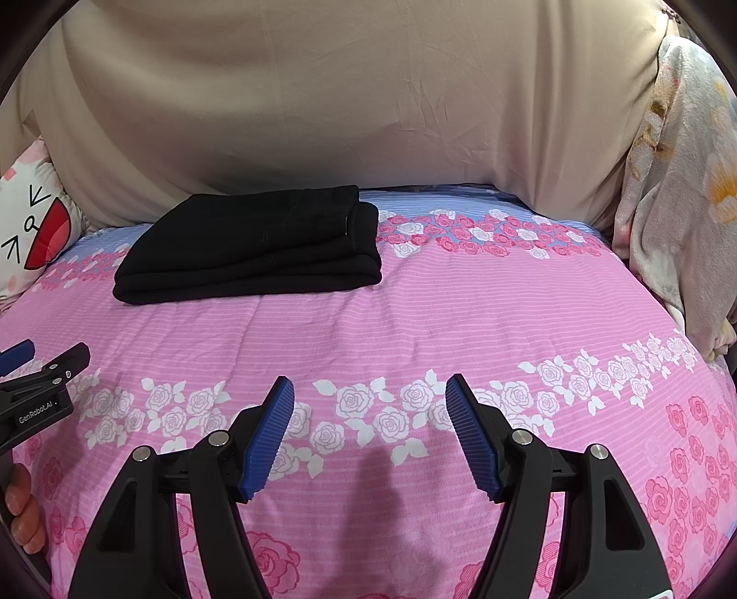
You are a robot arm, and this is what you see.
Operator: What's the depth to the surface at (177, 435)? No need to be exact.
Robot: Roughly 140 mm
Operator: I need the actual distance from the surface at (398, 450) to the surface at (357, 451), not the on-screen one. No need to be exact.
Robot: Roughly 23 mm
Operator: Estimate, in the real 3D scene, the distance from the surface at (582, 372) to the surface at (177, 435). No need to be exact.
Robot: Roughly 302 mm
